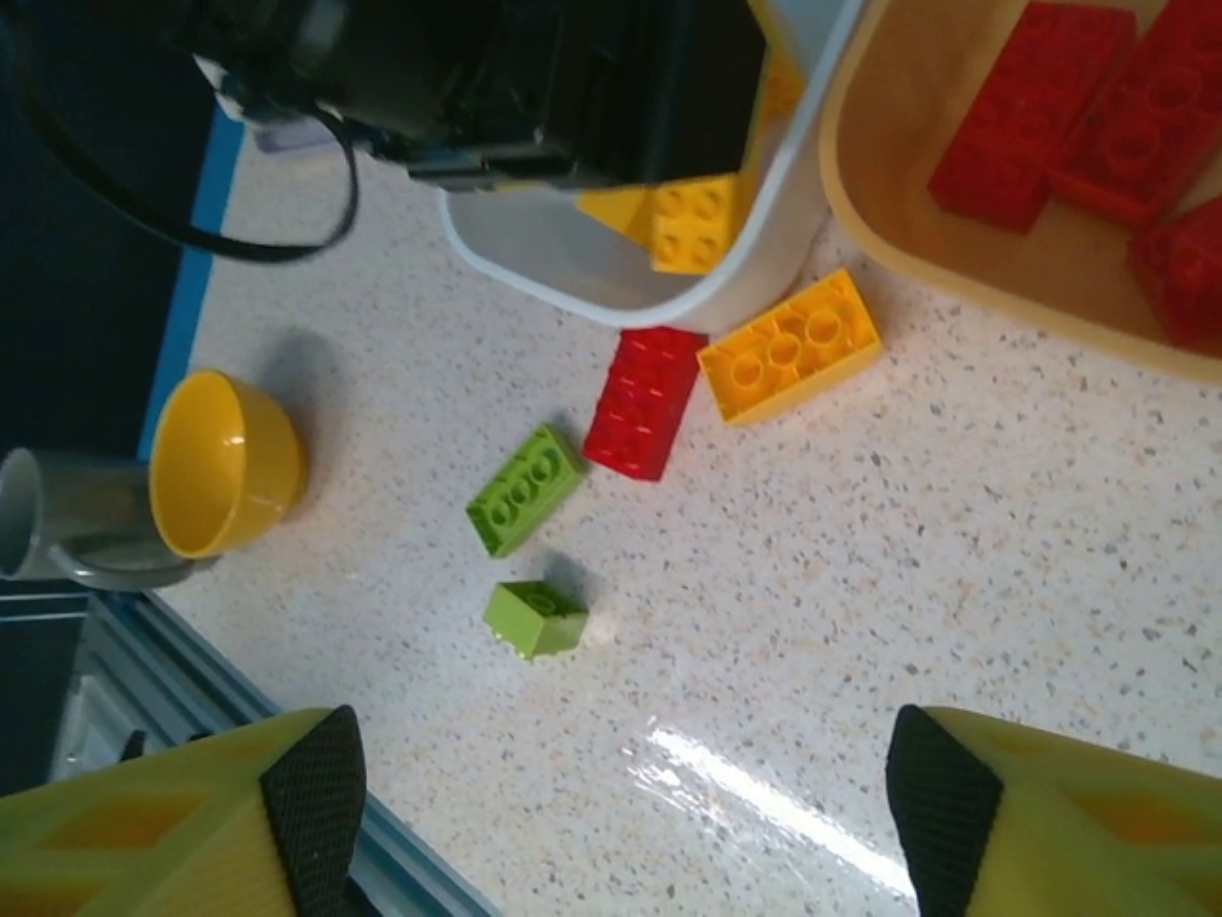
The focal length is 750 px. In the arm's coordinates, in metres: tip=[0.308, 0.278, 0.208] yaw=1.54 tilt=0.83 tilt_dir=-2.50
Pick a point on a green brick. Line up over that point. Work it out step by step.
Green brick: at (545, 472)
Spot straight below the gripper: (951, 640)
Error right in the image: about -0.168 m
Error up in the image: about 0.071 m
Image right, in the arm's axes = (cos(yaw), sin(yaw)) = (cos(1.54), sin(1.54)) = (0.031, 1.000)
Image up, in the arm's axes = (-sin(yaw), cos(yaw)) = (-1.000, 0.031)
Move = error right * image right + error up * image up = -0.168 * (0.031, 1.000) + 0.071 * (-1.000, 0.031) = (-0.076, -0.166) m
Goal = tip + move = (0.308, 0.278) + (-0.076, -0.166) = (0.232, 0.112) m
Length of the move = sqrt((-0.076)^2 + (-0.166)^2) = 0.183 m
Already lined up (within 0.02 m)? 0.183 >= 0.02, so no
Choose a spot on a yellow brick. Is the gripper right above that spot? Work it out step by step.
Yellow brick: at (816, 339)
Spot straight below the gripper: (951, 640)
Error right in the image: about -0.033 m
Error up in the image: about 0.106 m
Image right, in the arm's axes = (cos(yaw), sin(yaw)) = (cos(1.54), sin(1.54)) = (0.031, 1.000)
Image up, in the arm's axes = (-sin(yaw), cos(yaw)) = (-1.000, 0.031)
Move = error right * image right + error up * image up = -0.033 * (0.031, 1.000) + 0.106 * (-1.000, 0.031) = (-0.107, -0.030) m
Goal = tip + move = (0.308, 0.278) + (-0.107, -0.030) = (0.201, 0.248) m
Length of the move = sqrt((-0.107)^2 + (-0.030)^2) = 0.111 m
Lined up (within 0.02 m)? 0.111 >= 0.02, so no
